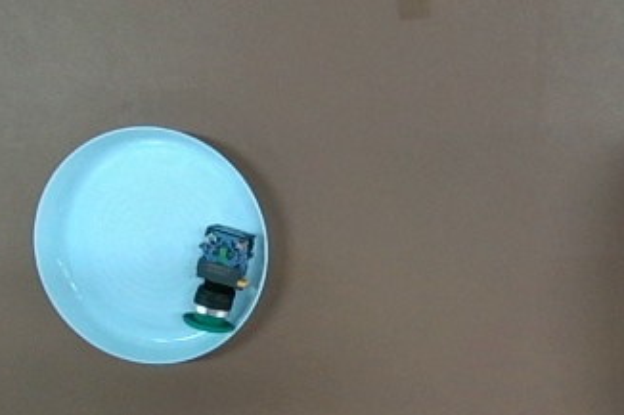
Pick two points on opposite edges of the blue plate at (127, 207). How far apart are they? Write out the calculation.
Physical size: about 18.3 cm
Opposite edges: (151, 129), (151, 362)
Size in the image = 362 - 129 = 233 px
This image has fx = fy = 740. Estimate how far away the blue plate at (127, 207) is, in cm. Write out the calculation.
Distance = focal length * physical size / size in the image = 740 * 18.3 / 233 = 58.1 cm
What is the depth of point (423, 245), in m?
0.573
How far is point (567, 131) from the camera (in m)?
0.551
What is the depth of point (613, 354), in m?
0.574
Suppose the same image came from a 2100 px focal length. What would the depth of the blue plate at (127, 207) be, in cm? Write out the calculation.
Distance = focal length * physical size / size in the image = 2100 * 18.3 / 233 = 164.9 cm
